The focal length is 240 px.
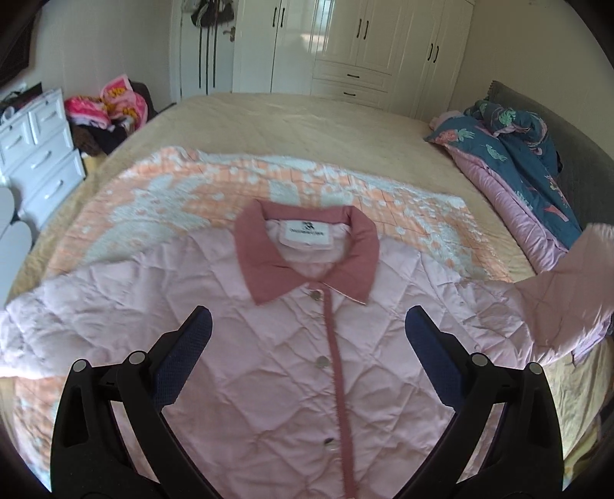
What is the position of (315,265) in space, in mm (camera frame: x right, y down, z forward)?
(13, 31, 355)

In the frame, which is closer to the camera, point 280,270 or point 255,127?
point 280,270

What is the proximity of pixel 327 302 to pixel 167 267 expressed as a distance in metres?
0.231

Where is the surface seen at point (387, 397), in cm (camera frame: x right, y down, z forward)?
(9.5, 18.1, 22.4)

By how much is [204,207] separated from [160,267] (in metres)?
0.177

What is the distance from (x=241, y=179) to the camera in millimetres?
500

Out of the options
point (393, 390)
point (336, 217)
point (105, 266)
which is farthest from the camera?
point (336, 217)

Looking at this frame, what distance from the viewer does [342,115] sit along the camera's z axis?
1068mm

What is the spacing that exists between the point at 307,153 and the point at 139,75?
8.001 ft

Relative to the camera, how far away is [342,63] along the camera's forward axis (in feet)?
5.946

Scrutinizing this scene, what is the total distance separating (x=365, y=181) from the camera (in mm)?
552

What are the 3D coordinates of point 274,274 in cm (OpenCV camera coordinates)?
(-4.4, 4.0, 31.8)

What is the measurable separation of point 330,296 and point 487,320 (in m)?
0.272

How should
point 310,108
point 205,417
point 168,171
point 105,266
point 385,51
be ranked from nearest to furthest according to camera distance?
point 205,417 < point 105,266 < point 168,171 < point 310,108 < point 385,51

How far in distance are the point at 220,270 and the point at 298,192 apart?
260 millimetres

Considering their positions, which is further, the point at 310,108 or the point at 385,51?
the point at 385,51

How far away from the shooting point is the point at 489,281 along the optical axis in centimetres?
38.5

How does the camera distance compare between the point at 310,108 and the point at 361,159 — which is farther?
the point at 310,108

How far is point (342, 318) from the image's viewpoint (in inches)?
11.71

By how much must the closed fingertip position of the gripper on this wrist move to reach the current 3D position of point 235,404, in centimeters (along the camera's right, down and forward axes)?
(-7.5, 13.5, 7.0)

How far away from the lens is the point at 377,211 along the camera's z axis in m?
0.501

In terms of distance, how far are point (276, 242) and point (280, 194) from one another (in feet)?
0.513

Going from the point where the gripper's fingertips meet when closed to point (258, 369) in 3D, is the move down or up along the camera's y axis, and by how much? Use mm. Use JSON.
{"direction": "down", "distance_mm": 105}

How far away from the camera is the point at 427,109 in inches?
82.94

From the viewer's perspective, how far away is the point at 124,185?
17.29 inches

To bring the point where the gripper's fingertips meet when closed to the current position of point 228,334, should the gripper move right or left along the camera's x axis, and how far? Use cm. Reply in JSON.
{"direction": "left", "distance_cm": 9.3}

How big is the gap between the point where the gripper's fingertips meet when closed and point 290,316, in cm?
16.9
